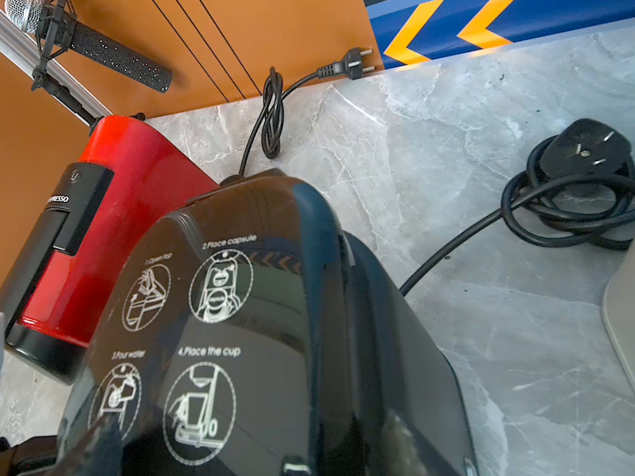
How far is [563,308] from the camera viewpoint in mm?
296

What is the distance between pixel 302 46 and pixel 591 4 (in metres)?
0.305

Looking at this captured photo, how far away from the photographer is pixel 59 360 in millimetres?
240

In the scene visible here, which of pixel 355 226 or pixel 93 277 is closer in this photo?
pixel 93 277

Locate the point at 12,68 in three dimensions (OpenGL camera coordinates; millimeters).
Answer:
(-577, 300, -590)

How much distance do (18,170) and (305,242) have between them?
2.495 feet

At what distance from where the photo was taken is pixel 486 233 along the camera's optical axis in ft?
1.115

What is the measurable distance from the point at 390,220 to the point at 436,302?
0.088m

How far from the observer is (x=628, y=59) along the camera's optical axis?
1.192 feet

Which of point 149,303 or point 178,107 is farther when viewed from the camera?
point 178,107

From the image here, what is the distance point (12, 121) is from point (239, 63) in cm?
46.1

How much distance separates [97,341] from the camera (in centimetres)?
12.6

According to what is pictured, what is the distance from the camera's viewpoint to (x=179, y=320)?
0.117m

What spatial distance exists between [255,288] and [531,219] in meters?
0.290

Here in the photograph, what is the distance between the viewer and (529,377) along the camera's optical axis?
284 mm

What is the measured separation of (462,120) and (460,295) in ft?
0.577

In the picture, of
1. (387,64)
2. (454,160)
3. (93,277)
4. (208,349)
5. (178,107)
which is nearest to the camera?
(208,349)

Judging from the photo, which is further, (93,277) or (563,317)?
(563,317)

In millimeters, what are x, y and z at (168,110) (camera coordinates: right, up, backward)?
(-299, 237, -680)

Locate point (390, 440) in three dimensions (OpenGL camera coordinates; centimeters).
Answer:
(1.5, -4.2, -8.8)

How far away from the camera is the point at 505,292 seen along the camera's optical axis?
12.37 inches

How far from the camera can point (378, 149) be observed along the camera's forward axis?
0.426 m

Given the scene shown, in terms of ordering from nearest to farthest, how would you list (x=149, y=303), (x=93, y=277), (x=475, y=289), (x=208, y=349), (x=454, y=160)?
1. (x=208, y=349)
2. (x=149, y=303)
3. (x=93, y=277)
4. (x=475, y=289)
5. (x=454, y=160)
